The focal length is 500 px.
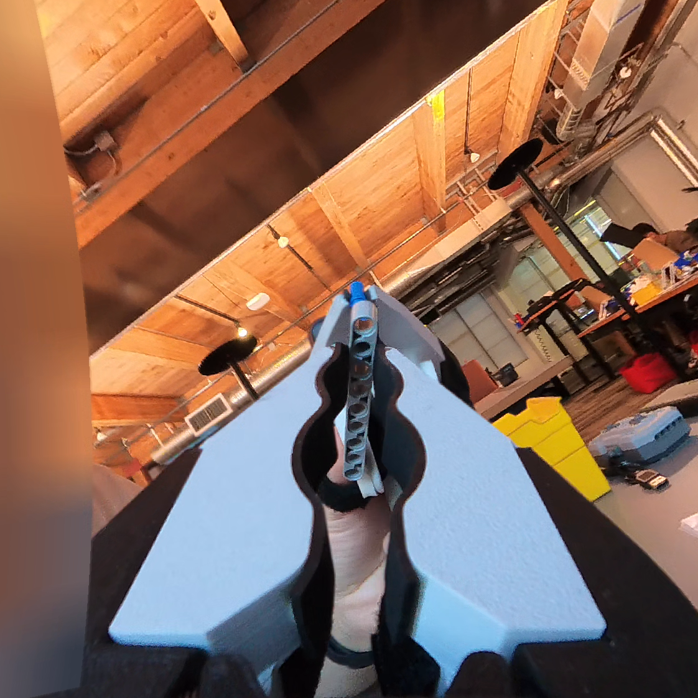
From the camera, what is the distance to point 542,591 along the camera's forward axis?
0.213ft

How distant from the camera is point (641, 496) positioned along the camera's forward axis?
41.4cm

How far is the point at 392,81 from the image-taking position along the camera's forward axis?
9.801ft

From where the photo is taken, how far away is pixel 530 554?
7.0 centimetres

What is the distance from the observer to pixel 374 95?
9.841 ft

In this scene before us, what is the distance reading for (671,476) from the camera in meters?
0.412

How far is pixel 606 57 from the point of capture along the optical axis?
4.678 metres
